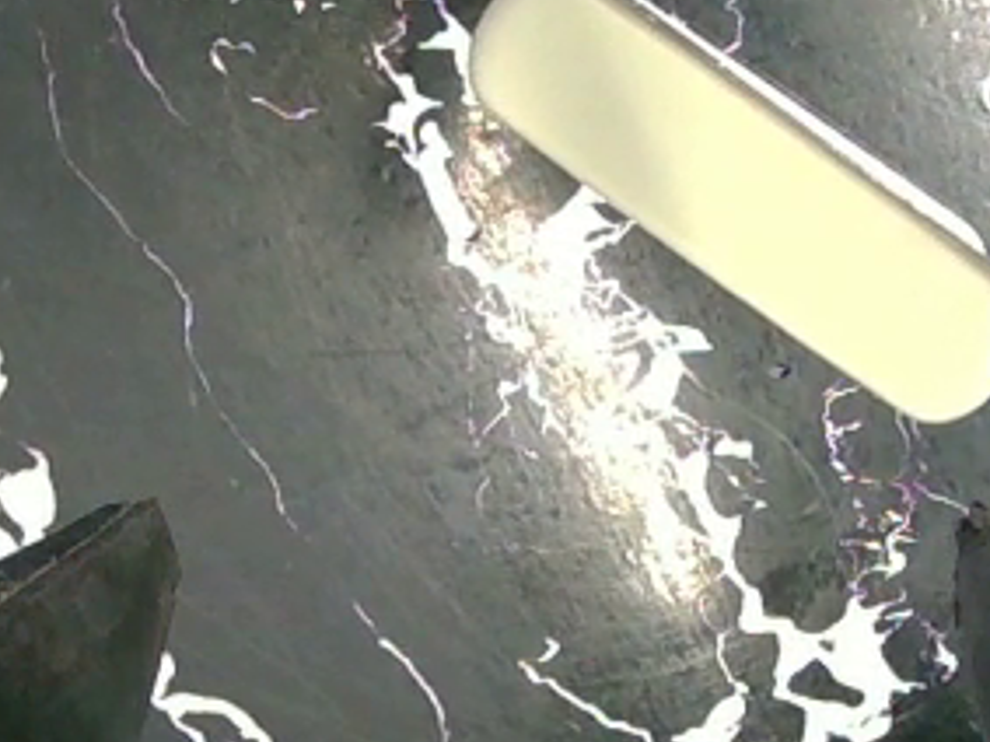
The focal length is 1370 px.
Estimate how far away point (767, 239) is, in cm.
22.1
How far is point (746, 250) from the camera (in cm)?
22.3
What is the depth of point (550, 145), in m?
0.23
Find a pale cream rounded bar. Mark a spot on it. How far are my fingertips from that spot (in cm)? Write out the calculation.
Where the fingertips would meet: at (554, 540), depth: about 14.9 cm
Pale cream rounded bar: at (687, 141), depth: about 22.1 cm
Forward = object depth - fingertip depth = 22.1 - 14.9 = 7.2 cm
Right of the fingertips: about 2.1 cm
Down from the fingertips: about -5.5 cm
Distance = sqrt(forward^2 + right^2 + down^2) = sqrt(7.2^2 + 2.1^2 + (-5.5)^2) = 9.3 cm
